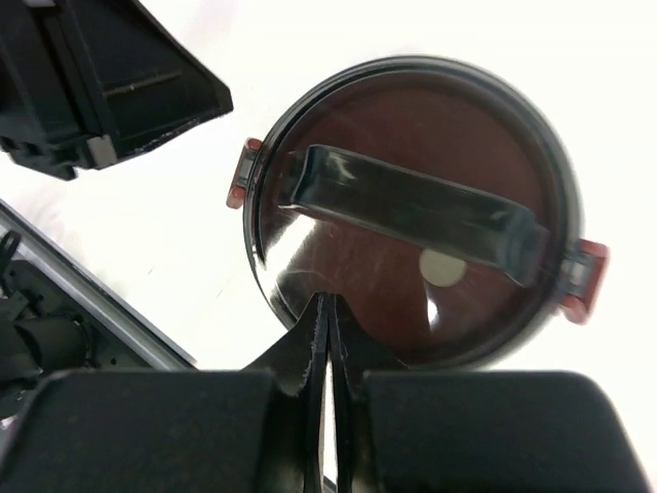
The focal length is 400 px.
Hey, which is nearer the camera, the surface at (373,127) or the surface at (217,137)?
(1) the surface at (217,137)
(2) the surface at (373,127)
2
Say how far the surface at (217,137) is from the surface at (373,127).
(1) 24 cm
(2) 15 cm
1
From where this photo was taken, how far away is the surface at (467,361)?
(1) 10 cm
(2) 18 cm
2
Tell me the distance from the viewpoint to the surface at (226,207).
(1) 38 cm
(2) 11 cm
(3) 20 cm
1
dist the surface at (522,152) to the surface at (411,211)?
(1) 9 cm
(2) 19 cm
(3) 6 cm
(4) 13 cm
3
